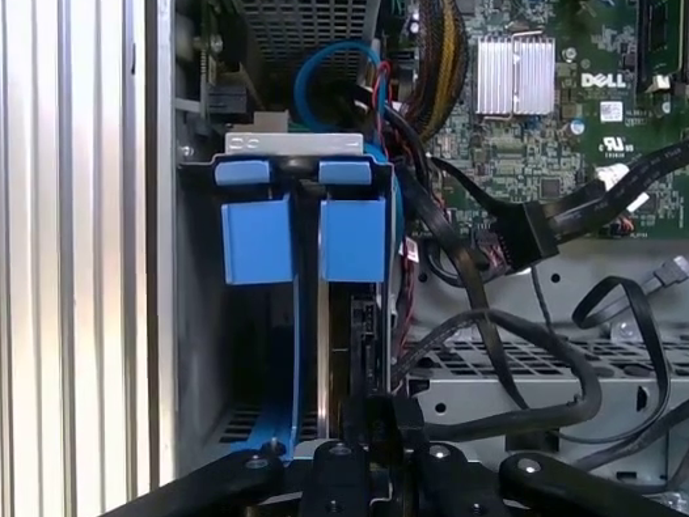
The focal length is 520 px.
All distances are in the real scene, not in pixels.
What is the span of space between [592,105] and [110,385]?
34.0 cm

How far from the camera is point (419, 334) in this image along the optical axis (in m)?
0.303

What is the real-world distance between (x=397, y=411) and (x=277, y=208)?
0.072 m

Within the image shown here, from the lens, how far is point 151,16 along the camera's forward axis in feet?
0.496

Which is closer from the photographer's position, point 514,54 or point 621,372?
point 621,372

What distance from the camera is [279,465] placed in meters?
0.108

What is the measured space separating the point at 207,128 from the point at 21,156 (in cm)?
20.5

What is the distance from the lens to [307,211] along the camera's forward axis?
0.584ft

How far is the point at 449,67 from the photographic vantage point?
0.732ft

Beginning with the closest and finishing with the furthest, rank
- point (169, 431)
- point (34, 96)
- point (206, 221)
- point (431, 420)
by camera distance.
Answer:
point (169, 431) < point (206, 221) < point (431, 420) < point (34, 96)

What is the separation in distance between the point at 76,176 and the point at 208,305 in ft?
0.577

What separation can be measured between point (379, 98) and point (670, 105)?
0.193 meters

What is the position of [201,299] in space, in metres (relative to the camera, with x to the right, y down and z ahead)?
(-0.054, 0.015, 0.195)

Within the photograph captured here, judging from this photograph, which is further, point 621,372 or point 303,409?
point 621,372

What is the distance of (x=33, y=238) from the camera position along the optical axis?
0.320 meters

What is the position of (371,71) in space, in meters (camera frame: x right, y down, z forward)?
(0.011, -0.081, 0.224)

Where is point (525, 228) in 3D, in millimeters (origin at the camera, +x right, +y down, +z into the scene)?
(43, -7, 123)

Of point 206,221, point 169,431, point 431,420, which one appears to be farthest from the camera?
point 431,420

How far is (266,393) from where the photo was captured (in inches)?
10.62

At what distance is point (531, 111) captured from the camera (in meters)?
0.295

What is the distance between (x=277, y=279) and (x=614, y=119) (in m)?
0.240

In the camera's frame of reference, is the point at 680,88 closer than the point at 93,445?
Yes

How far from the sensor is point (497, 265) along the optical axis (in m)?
0.296
